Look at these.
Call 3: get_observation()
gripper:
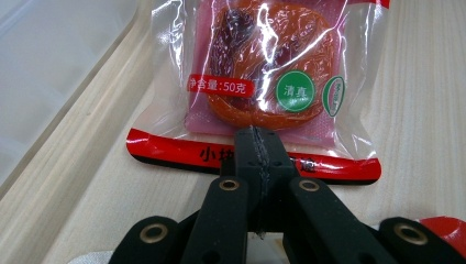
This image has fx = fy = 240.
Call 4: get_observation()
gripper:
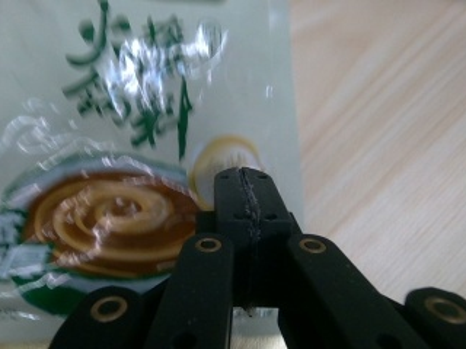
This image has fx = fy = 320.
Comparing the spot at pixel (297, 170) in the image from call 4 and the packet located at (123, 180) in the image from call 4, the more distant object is the spot at pixel (297, 170) in the image from call 4.
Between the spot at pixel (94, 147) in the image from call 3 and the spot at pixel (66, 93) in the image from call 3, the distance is 2.9 centimeters.
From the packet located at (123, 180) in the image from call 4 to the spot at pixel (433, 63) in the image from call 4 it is 14.2 centimeters.
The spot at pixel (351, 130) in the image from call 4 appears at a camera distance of 13.3 centimeters.
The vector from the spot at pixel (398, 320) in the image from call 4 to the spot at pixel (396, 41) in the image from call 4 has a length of 13.4 centimeters.
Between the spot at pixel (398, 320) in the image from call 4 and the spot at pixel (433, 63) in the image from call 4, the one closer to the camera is the spot at pixel (398, 320) in the image from call 4.
